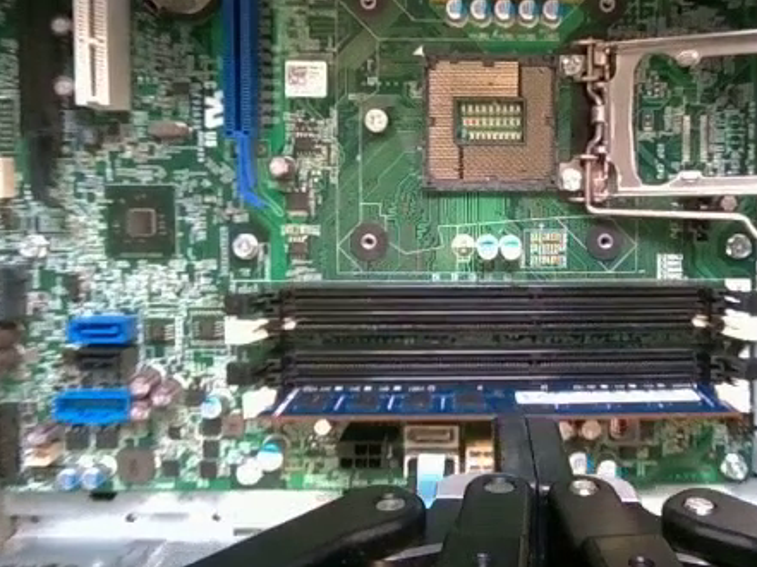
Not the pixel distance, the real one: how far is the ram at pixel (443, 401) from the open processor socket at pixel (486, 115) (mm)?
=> It's about 88 millimetres.
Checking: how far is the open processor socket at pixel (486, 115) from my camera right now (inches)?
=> Estimated at 8.4 inches.
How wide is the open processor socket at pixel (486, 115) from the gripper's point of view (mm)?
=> 39 millimetres
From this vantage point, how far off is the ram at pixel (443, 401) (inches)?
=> Its depth is about 7.9 inches.
